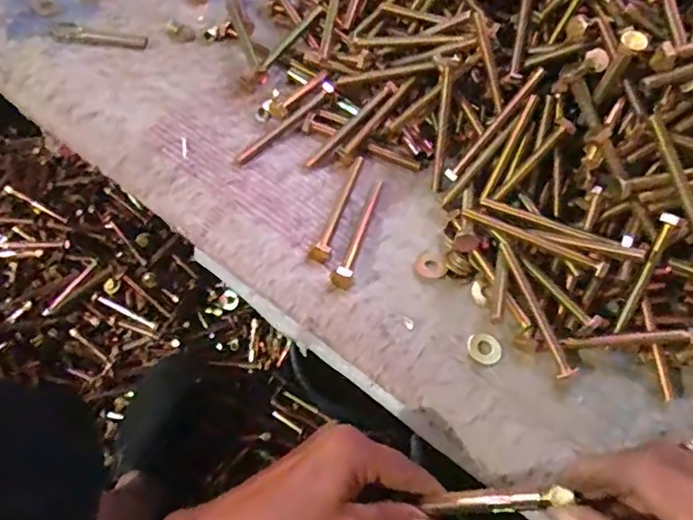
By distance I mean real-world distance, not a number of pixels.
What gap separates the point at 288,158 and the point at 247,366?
41.1 centimetres

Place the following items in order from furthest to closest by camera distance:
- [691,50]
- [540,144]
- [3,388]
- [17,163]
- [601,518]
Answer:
[17,163]
[3,388]
[540,144]
[691,50]
[601,518]

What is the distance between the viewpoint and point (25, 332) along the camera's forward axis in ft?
2.498

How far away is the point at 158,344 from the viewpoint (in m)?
0.778

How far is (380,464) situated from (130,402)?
1.791ft

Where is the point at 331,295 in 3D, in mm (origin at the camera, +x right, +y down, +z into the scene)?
(-11, 26, 396)

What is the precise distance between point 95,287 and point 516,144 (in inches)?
24.47

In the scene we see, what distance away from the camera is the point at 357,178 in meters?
0.460

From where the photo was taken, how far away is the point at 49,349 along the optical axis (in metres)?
0.765

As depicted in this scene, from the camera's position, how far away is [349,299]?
0.395 metres

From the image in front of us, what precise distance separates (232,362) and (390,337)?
0.455 meters

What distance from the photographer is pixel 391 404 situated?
0.396 m

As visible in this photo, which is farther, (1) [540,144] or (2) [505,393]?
(1) [540,144]

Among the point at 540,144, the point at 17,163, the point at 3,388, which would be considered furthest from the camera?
the point at 17,163

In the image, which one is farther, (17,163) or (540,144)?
(17,163)

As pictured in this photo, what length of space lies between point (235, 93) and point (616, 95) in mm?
311

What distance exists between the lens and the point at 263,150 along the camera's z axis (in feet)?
1.518

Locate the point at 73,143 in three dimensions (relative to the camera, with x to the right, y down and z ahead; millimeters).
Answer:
(-230, -98, 468)

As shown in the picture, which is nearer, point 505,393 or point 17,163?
point 505,393

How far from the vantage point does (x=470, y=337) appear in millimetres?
396

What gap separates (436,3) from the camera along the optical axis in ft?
1.573

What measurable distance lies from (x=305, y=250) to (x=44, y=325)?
534 millimetres

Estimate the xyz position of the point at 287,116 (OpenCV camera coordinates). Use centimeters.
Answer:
(-5.1, -12.3, 47.3)
